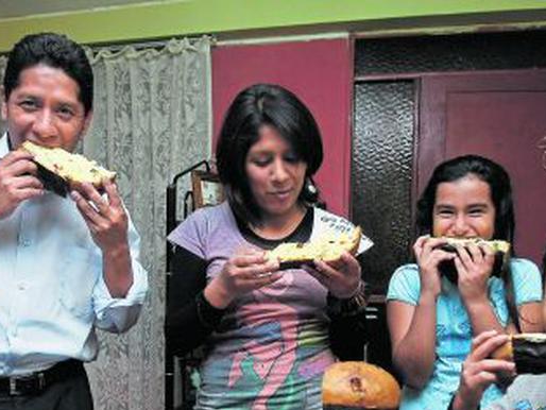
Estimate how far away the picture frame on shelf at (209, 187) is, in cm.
335.9
